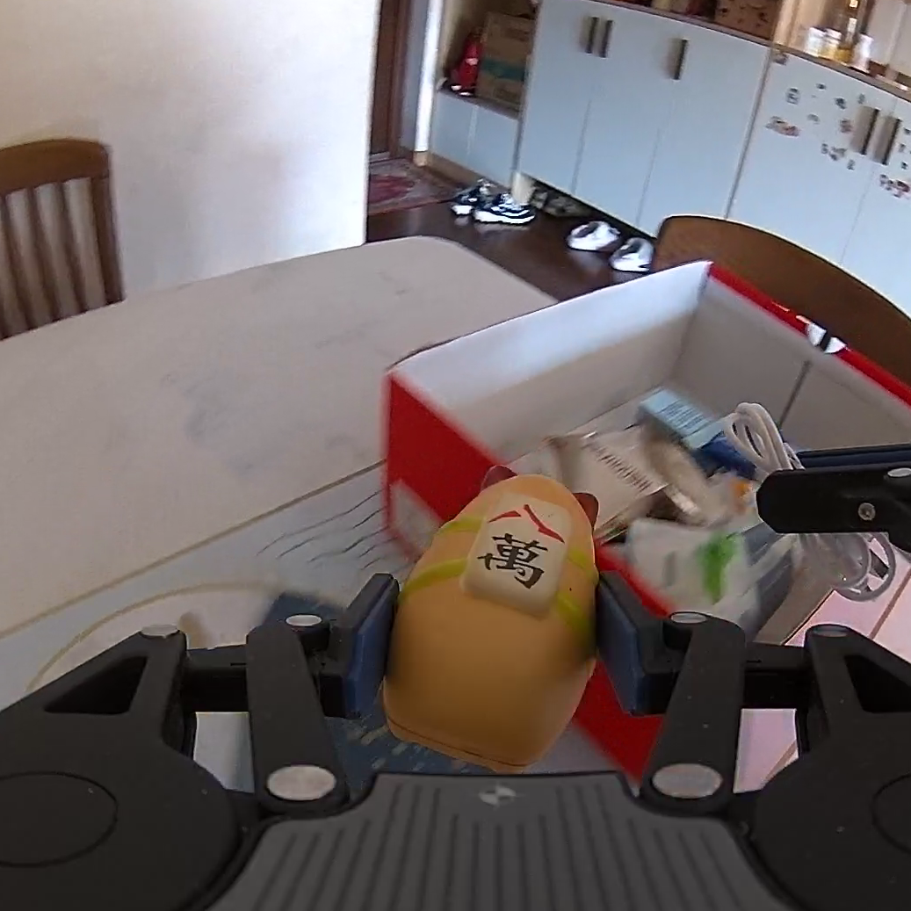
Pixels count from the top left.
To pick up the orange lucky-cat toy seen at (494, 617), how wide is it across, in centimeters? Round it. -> 4cm wide.
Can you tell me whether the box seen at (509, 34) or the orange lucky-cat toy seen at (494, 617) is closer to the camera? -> The orange lucky-cat toy, by the look of it.
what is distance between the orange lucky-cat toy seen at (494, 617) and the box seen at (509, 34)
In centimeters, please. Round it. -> Estimated: 283cm.
